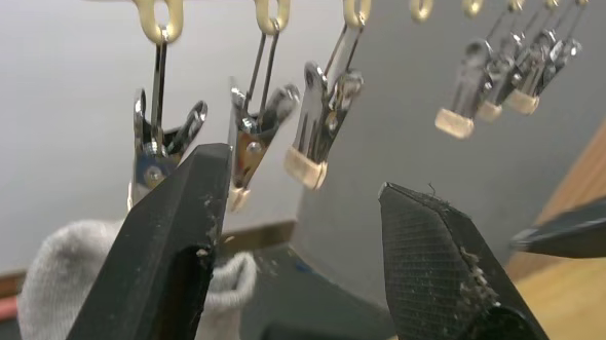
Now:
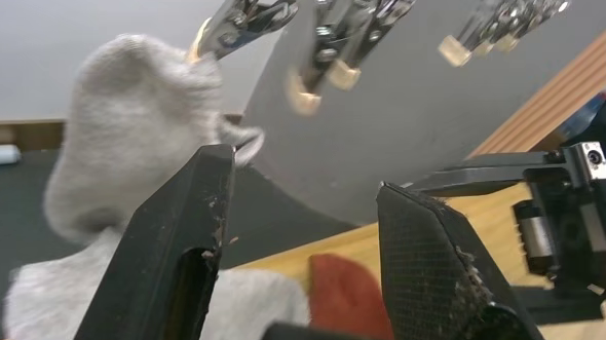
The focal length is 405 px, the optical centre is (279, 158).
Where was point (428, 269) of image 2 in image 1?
on the gripper
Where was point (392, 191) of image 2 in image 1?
on the gripper
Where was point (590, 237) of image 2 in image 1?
out of view
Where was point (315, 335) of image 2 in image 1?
on the gripper
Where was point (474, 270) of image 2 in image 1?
on the gripper
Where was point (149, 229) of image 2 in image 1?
on the gripper
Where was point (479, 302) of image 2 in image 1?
on the gripper
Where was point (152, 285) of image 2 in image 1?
on the gripper
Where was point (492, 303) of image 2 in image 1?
on the gripper
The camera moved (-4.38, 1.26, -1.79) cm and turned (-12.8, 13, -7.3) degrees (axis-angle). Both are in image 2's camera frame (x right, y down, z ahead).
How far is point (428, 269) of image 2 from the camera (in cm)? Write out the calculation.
Match in image 1: it moves with the camera, so can't triangulate
Estimated depth ≈ 7.4 cm
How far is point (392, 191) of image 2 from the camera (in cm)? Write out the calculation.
Match in image 1: it moves with the camera, so can't triangulate
Estimated depth ≈ 9.7 cm
